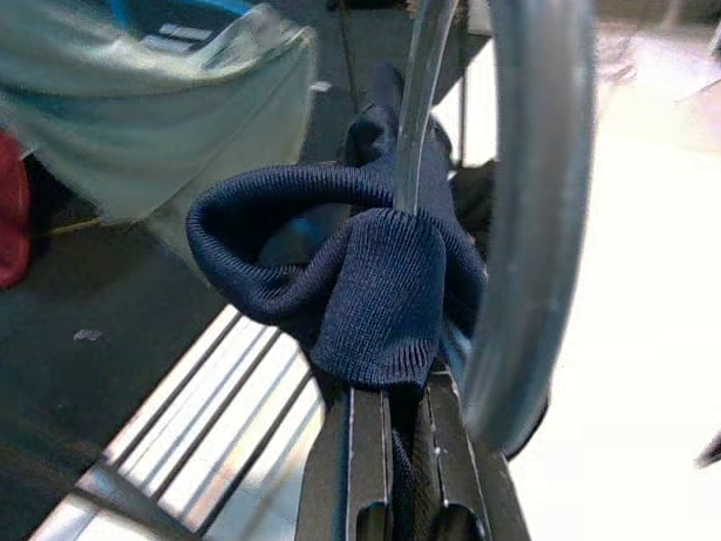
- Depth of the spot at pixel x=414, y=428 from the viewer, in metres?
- 0.080 metres.
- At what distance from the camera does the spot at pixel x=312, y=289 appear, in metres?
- 0.096 metres.
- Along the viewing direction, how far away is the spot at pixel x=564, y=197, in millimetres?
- 52 millimetres.
